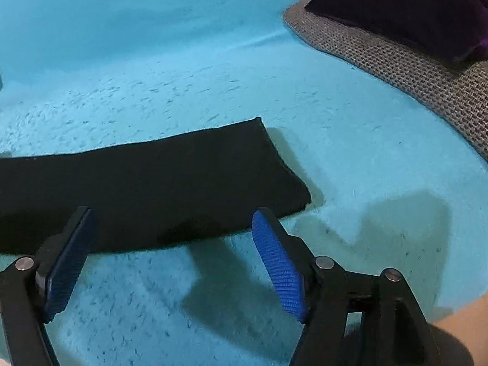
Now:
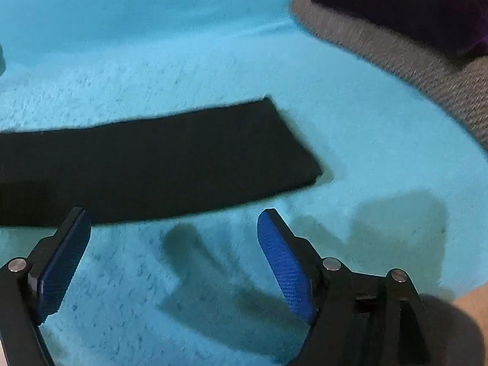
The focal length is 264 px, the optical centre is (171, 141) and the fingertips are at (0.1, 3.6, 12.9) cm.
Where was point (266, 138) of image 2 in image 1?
[255, 164]
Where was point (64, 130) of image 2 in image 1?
[57, 155]
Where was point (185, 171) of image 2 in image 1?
[174, 199]
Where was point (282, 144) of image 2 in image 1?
[270, 170]
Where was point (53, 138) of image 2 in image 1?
[47, 162]
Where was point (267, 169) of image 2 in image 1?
[255, 197]
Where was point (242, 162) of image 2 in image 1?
[230, 190]
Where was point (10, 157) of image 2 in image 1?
[7, 180]
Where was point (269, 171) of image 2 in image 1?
[257, 199]
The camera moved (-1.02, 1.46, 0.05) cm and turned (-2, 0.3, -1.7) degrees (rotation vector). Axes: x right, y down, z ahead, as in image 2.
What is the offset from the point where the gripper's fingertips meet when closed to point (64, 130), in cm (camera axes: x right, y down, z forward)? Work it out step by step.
Match in image 1: (57, 155)
Lens distortion: too large to triangulate
Depth ≈ 24.5 cm
Right of the camera ≈ -10.6 cm
Down from the camera ≈ -1.1 cm
Offset = (right, down, depth) - fingertips = (-10.6, -1.1, 24.5) - (0.1, 3.6, 12.9) = (-10.7, -4.7, 11.6) cm
Between the fingers? no
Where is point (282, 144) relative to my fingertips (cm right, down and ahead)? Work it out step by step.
Match in image 1: (270, 170)
Lens distortion: small
Corrected for the turn = (270, 170) rotated by (2, -0.3, 1.7) degrees = (267, 164)
Disparity in y = 164 - 144 = 20 px
Pixels from centre = 164 - 141 = 23 px
Depth = (focal length × move down - pixels from centre × move ahead) / disparity = (264 × 1.46 - 23 × 0.05) / 20 = (385.44 - 1.15) / 20 = 384.29 / 20 = 19.2 cm
Right of the camera ≈ 8.6 cm
Down from the camera ≈ 0.2 cm
Offset = (right, down, depth) - fingertips = (8.6, 0.2, 19.2) - (0.1, 3.6, 12.9) = (8.5, -3.4, 6.3) cm
Between the fingers? no
